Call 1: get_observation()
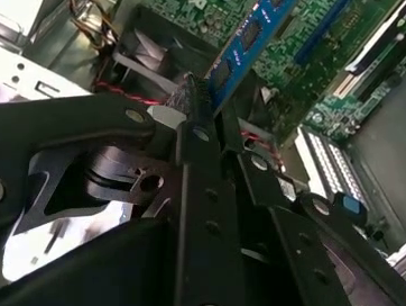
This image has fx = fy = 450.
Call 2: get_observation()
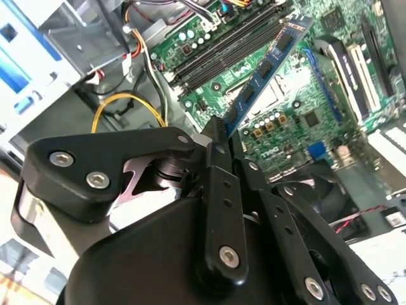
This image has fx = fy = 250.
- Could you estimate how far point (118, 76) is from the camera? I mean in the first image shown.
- 0.214 m.
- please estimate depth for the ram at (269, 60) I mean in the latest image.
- 0.146 m.
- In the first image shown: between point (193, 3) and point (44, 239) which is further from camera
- Point (44, 239).
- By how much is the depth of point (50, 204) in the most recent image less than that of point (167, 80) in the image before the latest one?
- 0.142 m.
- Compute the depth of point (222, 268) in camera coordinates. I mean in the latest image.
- 0.061 m.
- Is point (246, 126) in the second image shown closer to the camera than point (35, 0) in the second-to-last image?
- No.
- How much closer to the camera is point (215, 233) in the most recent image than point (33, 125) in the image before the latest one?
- 0.022 m.
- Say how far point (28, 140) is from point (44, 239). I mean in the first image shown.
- 0.397 m.
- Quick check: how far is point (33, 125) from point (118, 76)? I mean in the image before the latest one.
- 0.126 m.
